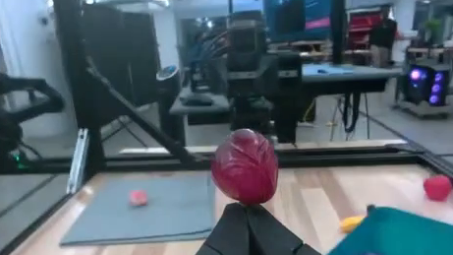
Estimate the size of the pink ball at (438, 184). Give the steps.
True size ~ 4.2 cm
Endpoints: (438, 175), (438, 200)
Apparent size = 200 - 175 = 25 px
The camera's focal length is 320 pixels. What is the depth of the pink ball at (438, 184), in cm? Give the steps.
Distance = focal length * true size / apparent size = 320 * 4.2 / 25 = 53.8 cm
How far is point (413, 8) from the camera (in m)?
4.220
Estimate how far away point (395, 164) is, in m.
0.688
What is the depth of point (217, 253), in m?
0.069
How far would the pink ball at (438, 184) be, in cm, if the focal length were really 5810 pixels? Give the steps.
Distance = focal length * true size / apparent size = 5810 * 4.2 / 25 = 976.1 cm
